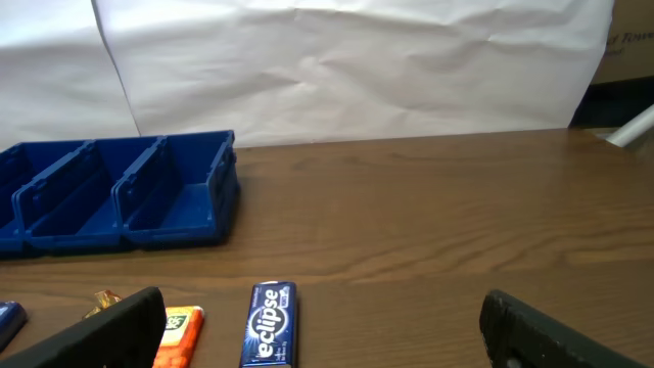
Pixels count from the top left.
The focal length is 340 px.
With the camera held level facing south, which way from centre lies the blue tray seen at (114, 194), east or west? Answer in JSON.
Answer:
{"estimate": "east"}
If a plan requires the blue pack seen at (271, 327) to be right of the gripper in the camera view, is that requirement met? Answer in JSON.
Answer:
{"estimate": "no"}
